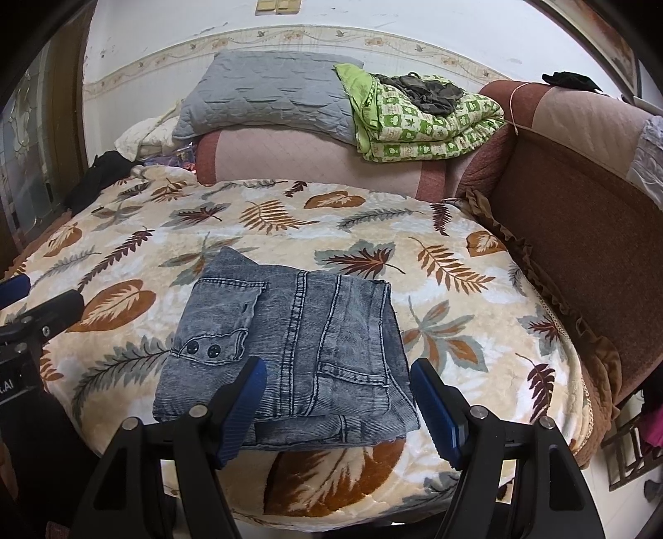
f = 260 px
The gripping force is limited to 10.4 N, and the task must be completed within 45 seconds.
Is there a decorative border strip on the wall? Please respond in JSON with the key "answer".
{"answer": "yes"}
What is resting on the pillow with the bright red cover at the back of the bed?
The large pillow at the back is grey, not bright red, and a green and white cloth lies against its right end.
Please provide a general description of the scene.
The photo shows an indoor room with a bed covered by a leaf-patterned sheet, on which a folded denim garment lies. Behind it are a grey pillow and a green and white patterned cloth, resting against pinkish upholstery. Black gripper fingers with blue pads extend into the foreground.
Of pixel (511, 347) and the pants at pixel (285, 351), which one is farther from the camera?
pixel (511, 347)
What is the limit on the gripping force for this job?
10.4 N
